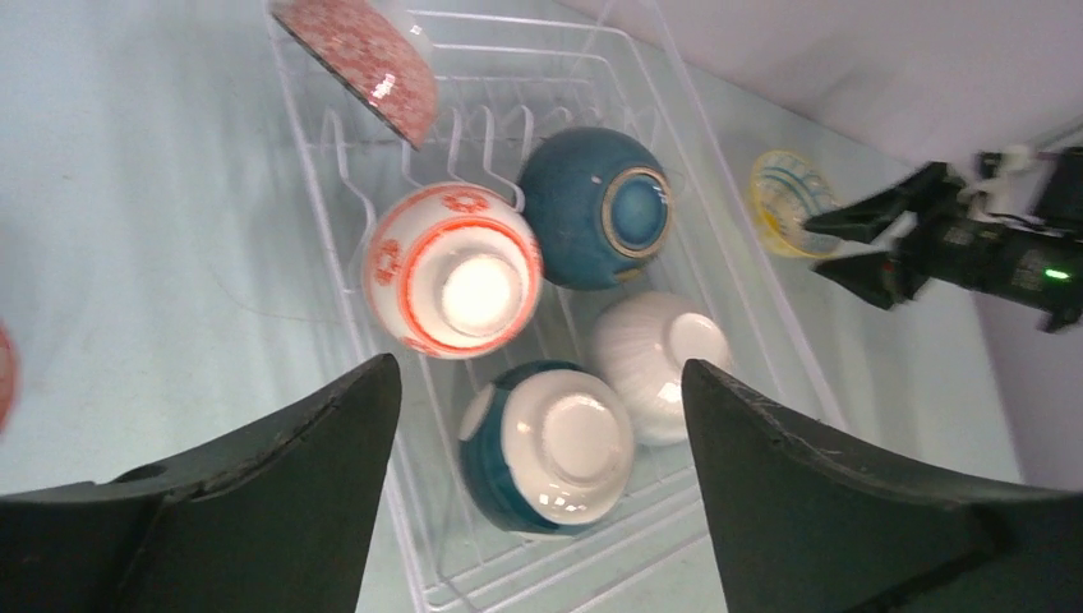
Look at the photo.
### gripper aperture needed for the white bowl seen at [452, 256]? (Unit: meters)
0.104 m.

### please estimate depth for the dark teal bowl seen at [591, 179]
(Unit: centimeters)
35.8 cm.

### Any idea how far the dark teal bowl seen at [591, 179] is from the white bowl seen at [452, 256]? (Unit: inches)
4.5 in.

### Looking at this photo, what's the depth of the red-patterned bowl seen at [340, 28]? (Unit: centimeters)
30.0 cm.

